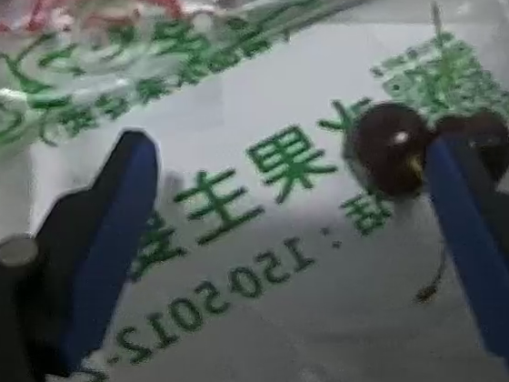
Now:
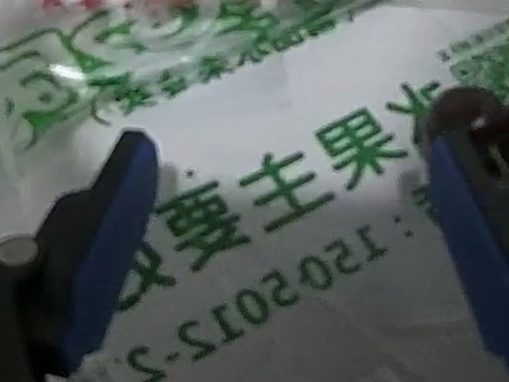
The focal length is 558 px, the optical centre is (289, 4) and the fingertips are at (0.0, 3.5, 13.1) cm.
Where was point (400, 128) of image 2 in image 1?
[330, 144]
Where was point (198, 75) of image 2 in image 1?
[138, 96]
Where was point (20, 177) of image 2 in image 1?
out of view
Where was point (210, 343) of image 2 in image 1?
[147, 347]
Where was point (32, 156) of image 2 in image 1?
out of view
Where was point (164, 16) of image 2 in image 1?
[103, 39]
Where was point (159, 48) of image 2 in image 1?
[97, 71]
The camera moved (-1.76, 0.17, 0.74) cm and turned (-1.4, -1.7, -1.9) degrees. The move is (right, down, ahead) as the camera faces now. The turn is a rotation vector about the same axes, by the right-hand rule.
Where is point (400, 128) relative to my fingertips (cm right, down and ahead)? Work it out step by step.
Match in image 1: (330, 144)
Lens distortion: small
Corrected for the turn = (330, 144) rotated by (1.4, 1.7, 1.9) degrees = (342, 131)
Shift in x = 342 - 400 = -58 px
Pixels from centre = 342 - 289 = 53 px
Depth = (focal length · move right - pixels from centre · move ahead) / shift = (558 · (-1.76) - 53 · 0.74) / (-58) = (-982.08 - 39.22) / (-58) = -1021.3 / (-58) = 17.6 cm
Right of the camera ≈ 3.6 cm
Down from the camera ≈ 4.1 cm
From the fingertips = (right, down, depth) - fingertips = (3.6, 4.1, 17.6) - (0.0, 3.5, 13.1) = (3.6, 0.6, 4.5) cm
Between the fingers? no
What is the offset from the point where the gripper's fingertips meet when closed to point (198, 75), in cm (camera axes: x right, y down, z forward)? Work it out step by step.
Match in image 1: (138, 96)
Lens distortion: too large to triangulate
Estimated depth ≈ 17.7 cm
Right of the camera = (x - centre x) · depth / focal length = (198 - 289) · 17.7 / 558 = -2.9 cm
Down from the camera = (y - centre y) · depth / focal length = (75 - 4) · 17.7 / 558 = 2.3 cm
From the fingertips = (right, down, depth) - fingertips = (-2.9, 2.3, 17.7) - (0.0, 3.5, 13.1) = (-2.9, -1.2, 4.6) cm
Between the fingers? no
